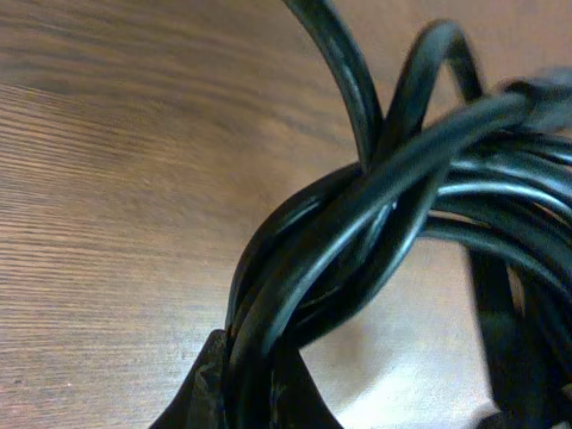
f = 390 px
From where the picture was taken, pixel (142, 266) is about 0.18 meters away.
Of pixel (308, 396) and pixel (162, 231), the one farther from the camera is pixel (162, 231).
The range from the camera to pixel (554, 198) is 0.09 meters.
The range from the camera to pixel (138, 198) is 0.17 meters.
As the crow flies, pixel (308, 396) to pixel (162, 231) is 0.13 meters.
